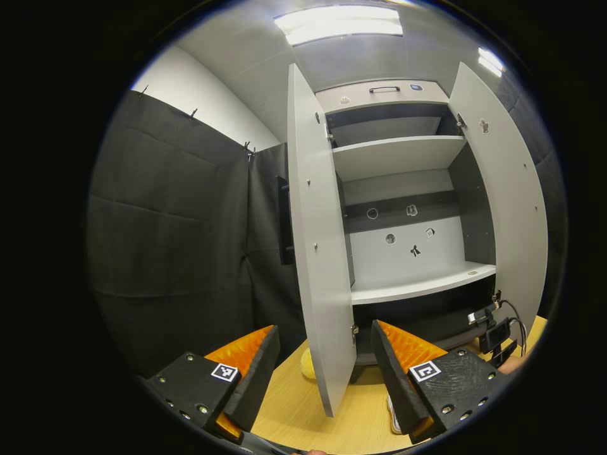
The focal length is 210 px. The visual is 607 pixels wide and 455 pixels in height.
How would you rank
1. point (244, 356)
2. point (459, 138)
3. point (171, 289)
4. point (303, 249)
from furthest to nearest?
point (171, 289) → point (459, 138) → point (303, 249) → point (244, 356)

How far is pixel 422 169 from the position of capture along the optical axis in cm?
61.8

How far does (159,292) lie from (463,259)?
4.215 ft

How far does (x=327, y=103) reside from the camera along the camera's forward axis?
1.696ft

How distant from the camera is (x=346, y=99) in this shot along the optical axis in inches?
19.77

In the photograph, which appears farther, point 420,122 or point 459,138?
point 420,122

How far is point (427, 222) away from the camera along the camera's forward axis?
2.021 ft

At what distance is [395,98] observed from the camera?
45.9 cm

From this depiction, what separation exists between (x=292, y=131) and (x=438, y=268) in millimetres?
679

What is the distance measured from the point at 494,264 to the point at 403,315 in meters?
0.336

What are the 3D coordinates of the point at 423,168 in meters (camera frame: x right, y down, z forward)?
(0.428, -0.248, 0.609)

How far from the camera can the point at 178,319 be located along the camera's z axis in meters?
0.753

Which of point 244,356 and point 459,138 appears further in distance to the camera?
point 459,138

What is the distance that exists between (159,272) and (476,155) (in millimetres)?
1313

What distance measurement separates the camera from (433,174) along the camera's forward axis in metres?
0.620

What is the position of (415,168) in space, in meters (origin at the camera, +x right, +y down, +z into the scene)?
(0.395, -0.245, 0.616)

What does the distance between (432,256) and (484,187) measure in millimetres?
334

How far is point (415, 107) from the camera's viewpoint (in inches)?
18.46

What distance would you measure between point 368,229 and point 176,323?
3.300 feet

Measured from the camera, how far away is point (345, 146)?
50.5cm

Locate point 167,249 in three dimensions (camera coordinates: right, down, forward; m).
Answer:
(-0.669, 0.121, 0.821)

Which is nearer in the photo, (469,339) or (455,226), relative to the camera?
(469,339)

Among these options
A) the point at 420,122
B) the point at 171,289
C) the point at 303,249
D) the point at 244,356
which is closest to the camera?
the point at 244,356
